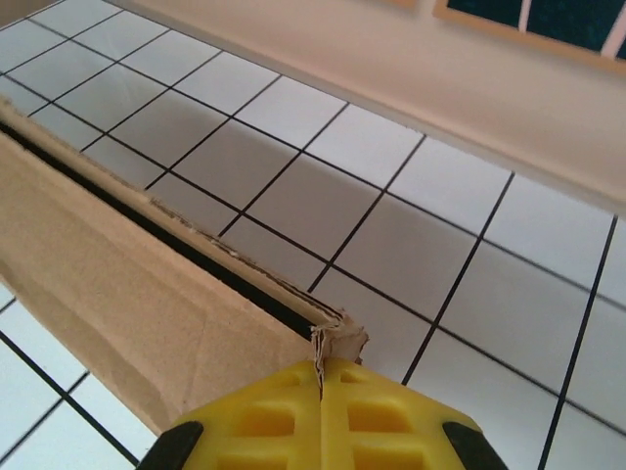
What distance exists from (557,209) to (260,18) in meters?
0.42

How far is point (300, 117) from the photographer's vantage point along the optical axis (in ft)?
1.46

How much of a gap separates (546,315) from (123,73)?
544 millimetres

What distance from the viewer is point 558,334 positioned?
0.30 meters

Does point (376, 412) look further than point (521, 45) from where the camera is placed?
No

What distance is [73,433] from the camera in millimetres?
264

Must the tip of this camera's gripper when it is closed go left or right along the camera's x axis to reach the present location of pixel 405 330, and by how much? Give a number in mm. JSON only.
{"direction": "right", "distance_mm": 71}

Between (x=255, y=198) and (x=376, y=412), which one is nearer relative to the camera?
(x=376, y=412)

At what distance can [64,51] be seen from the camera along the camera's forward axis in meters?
0.52

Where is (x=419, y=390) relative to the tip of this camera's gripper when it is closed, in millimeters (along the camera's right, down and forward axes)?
(75, 75, 187)

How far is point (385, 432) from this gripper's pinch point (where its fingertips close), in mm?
24

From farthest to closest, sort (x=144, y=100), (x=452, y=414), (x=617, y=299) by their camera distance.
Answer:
(x=144, y=100), (x=617, y=299), (x=452, y=414)

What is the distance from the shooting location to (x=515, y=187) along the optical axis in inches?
15.18

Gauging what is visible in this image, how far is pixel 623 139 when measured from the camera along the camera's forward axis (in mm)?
352

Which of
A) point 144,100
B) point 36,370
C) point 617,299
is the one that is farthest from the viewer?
point 144,100

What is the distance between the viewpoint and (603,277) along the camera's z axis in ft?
1.08

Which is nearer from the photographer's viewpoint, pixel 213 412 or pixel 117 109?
pixel 213 412

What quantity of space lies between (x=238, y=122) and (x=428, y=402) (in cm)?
41.8

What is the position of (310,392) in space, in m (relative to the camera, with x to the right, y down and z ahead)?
(0.000, 0.029, 0.073)

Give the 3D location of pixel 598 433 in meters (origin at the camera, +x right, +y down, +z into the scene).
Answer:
(0.197, 0.134, 0.264)

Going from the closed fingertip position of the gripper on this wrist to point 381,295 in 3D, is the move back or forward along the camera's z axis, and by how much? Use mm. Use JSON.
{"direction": "forward", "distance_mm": 229}

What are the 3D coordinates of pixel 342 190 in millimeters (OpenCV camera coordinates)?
(30, -48, 384)

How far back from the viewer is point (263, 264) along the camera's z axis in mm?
338

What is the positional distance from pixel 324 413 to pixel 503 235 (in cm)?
33.9

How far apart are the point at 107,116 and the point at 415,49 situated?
356mm

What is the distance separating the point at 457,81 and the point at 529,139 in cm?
9.7

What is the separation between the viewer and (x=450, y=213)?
368 millimetres
